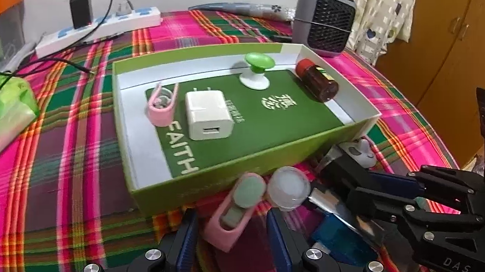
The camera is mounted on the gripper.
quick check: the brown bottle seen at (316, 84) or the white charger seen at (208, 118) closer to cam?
The nearer one is the white charger.
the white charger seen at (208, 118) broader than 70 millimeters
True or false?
false
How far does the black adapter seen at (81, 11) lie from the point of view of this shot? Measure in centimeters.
It's 23.7 centimeters away.
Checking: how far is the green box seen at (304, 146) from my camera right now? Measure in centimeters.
The green box seen at (304, 146) sits about 14.2 centimeters away.
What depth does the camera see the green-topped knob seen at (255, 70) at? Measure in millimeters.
About 208 millimeters from the camera.
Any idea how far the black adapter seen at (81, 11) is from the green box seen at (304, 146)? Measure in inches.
They're about 16.6 inches apart.
